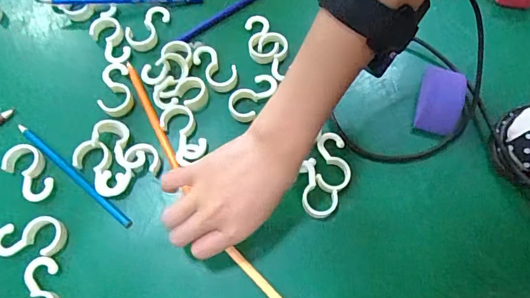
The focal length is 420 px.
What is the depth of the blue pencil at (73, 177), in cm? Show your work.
Edge pixels: (18, 126), (131, 226)
Actual size across the line of sight ≈ 13.9 cm
Size in the image = √((131 - 18)² + (226 - 126)²) = 151 px
Depth = focal length · actual size / size in the image = 420 · 13.9 / 151 = 38.7 cm
